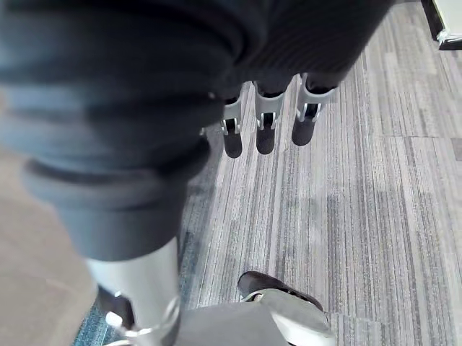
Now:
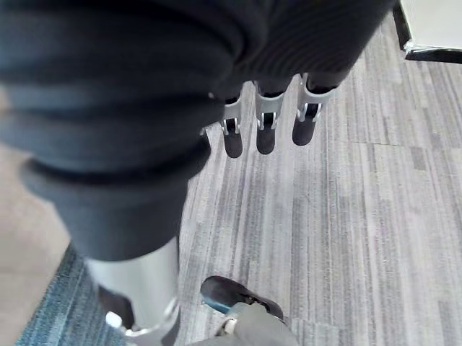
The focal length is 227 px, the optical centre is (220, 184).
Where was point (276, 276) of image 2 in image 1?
[313, 271]
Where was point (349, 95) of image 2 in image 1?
[382, 89]
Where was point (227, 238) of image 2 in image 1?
[261, 234]
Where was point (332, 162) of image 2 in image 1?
[367, 157]
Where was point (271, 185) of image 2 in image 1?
[303, 182]
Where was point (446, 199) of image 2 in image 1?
out of view
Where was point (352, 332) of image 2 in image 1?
[395, 328]
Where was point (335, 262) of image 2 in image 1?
[375, 258]
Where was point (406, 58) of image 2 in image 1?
[440, 48]
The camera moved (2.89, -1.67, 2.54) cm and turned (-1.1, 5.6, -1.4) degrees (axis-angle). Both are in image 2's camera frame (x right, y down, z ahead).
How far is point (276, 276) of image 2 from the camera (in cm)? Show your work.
Match in image 1: (313, 271)
Lens distortion: small
Corrected for the turn = (313, 271) rotated by (1.1, -5.6, 1.4) degrees = (285, 265)
Shift in y = 265 - 276 = -11 px
Pixels from centre = 265 - 184 = 81 px
Depth = (focal length * move down - pixels from centre * move ahead) / shift = (227 * (-1.67) - 81 * 2.54) / (-11) = (-379.09 - 205.74) / (-11) = -584.83 / (-11) = 53.2 cm
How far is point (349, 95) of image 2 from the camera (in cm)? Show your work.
Match in image 1: (382, 89)
Lens distortion: small
Corrected for the turn = (382, 89) rotated by (1.1, -5.6, 1.4) degrees = (354, 93)
Shift in x = 354 - 349 = 5 px, too small to triangulate
Depth by eye: about 73.2 cm
